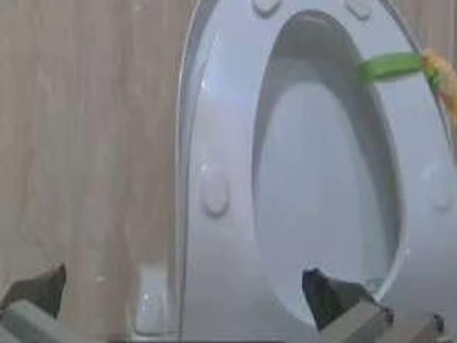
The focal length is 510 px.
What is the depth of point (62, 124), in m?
0.936
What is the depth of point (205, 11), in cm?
68.1
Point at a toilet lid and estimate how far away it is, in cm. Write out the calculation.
Pixel: (313, 166)
Endpoints: (178, 133), (446, 139)
Span in the image = √((446 - 178)² + (139 - 133)²) = 268 px
True span ≈ 35.7 cm
Depth = focal length × true span / span in the image = 510 × 35.7 / 268 = 67.9 cm
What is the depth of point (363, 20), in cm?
68.7
